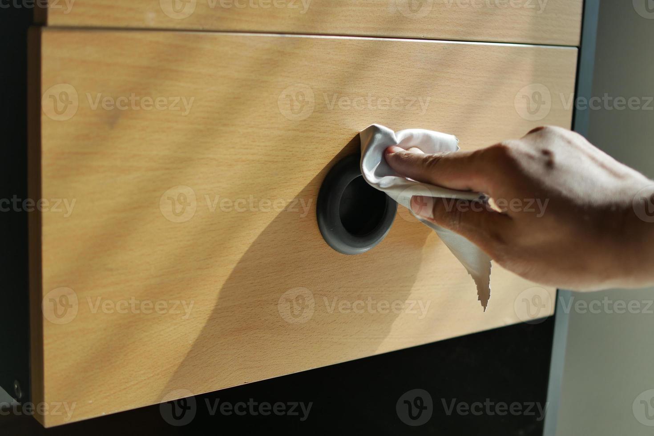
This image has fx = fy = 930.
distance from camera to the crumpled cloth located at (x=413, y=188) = 638 mm
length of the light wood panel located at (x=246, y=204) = 369 mm
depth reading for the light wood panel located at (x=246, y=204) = 622 mm
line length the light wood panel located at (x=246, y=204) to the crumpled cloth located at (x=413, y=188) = 114 mm
